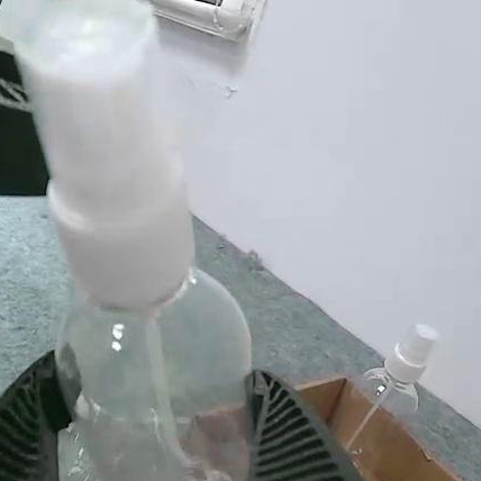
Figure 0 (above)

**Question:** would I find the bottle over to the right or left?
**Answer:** right

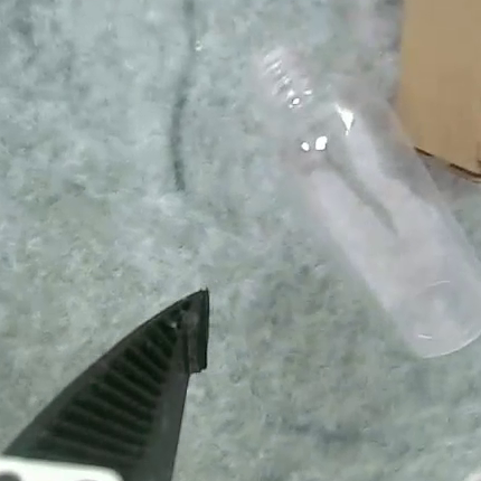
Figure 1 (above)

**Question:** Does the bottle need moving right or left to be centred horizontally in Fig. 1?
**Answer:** left

